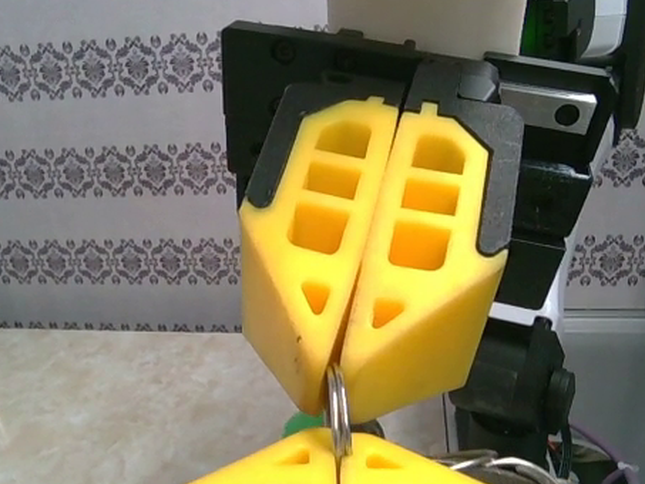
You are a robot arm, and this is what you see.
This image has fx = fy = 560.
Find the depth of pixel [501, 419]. 39.3 cm
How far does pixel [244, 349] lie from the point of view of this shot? 69.5 cm
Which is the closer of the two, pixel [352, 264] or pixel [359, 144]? pixel [352, 264]
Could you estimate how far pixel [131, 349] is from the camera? 71.3 cm
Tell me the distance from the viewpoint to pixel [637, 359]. 61.5 cm
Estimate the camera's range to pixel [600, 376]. 59.1 cm
